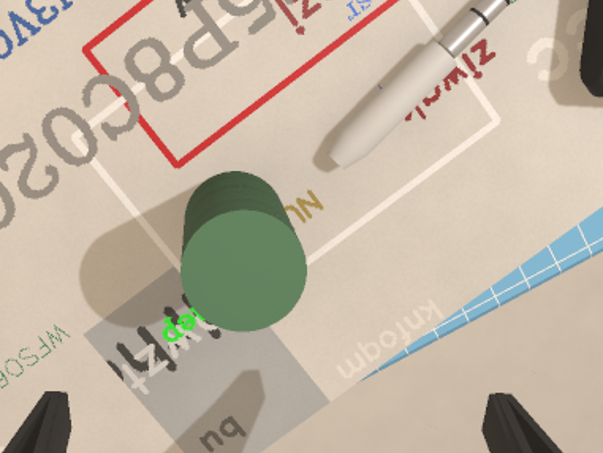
<question>The plug @ x=423, y=73 vs the cylinder @ x=241, y=254, which is nearer the lens? Return JSON.</question>
<answer>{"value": "cylinder"}</answer>
<question>I want the one farther from the camera, the spot at pixel x=437, y=21 or the spot at pixel x=572, y=315. Return JSON.</question>
<answer>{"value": "spot at pixel x=572, y=315"}</answer>
<question>How far back from the lens is the spot at pixel x=84, y=304? I need it in inches. Return JSON.</question>
<answer>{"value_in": 8.8}</answer>
<question>Is the spot at pixel x=325, y=399 in front of the spot at pixel x=549, y=411, as seen from the camera? Return JSON.</question>
<answer>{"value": true}</answer>
<question>How much distance separates the camera from the spot at pixel x=98, y=401? I need it in inches. Return JSON.</question>
<answer>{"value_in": 9.1}</answer>
